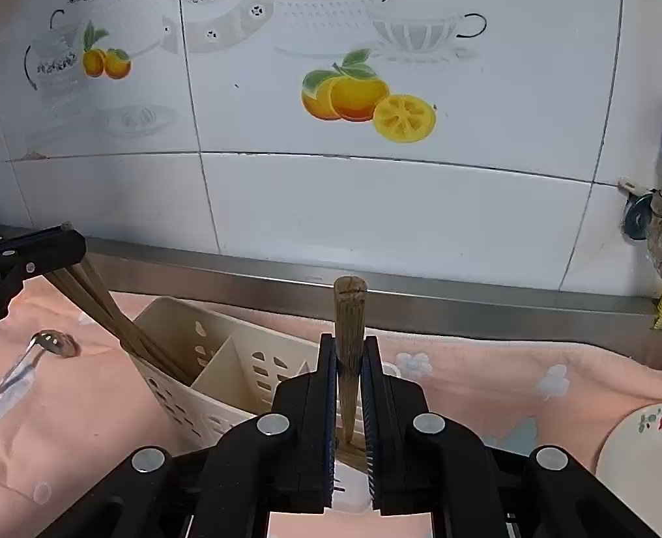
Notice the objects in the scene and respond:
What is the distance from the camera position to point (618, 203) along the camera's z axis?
0.866 feet

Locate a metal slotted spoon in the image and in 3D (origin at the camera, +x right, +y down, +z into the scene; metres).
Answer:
(12, 378), at (-0.402, 0.144, 0.375)

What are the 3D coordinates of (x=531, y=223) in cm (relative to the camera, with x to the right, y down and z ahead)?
(16.4, -3.6, 29.8)

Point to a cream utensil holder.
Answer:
(208, 358)

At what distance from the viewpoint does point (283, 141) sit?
30.8cm

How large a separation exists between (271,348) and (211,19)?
254mm

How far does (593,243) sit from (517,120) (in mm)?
132

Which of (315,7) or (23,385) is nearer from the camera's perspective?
(315,7)

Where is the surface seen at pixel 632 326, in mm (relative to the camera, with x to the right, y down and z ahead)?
(285, 60, 300)

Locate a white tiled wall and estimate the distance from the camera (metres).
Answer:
[410, 208], 0.318 metres

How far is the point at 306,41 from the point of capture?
0.255m

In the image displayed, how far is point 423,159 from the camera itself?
290 millimetres

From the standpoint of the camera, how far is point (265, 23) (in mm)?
251

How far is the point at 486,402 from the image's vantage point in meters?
0.366

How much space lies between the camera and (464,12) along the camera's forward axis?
21.6cm

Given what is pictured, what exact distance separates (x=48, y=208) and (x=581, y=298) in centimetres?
62.7

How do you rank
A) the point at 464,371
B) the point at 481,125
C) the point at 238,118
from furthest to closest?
the point at 464,371, the point at 238,118, the point at 481,125

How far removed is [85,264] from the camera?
22.1 centimetres

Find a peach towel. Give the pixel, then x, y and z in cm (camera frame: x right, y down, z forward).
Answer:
(540,391), at (20.9, 12.6, 35.2)

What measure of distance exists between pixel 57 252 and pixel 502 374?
0.372 meters

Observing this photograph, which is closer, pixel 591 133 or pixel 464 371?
pixel 591 133
